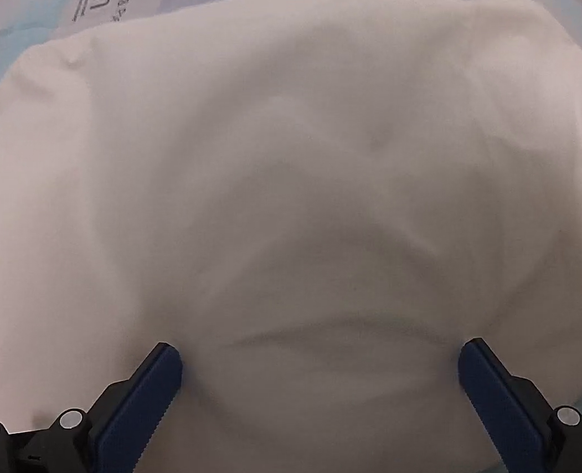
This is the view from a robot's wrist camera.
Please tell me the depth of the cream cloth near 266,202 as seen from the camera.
The z-distance from the camera to the cream cloth near 266,202 is 14.0 cm.

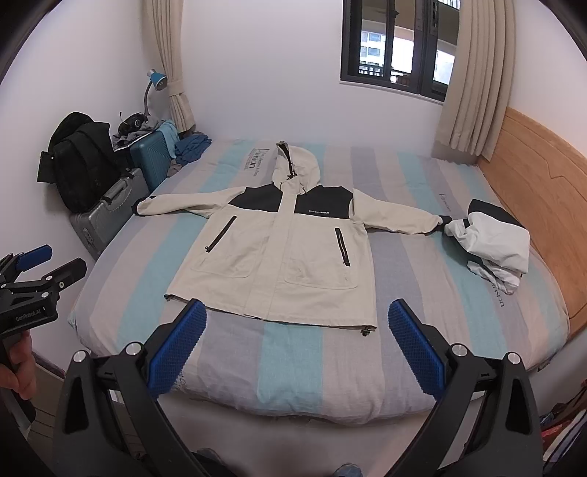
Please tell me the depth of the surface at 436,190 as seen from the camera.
The z-distance from the camera to the surface at 436,190 is 102.9 cm.

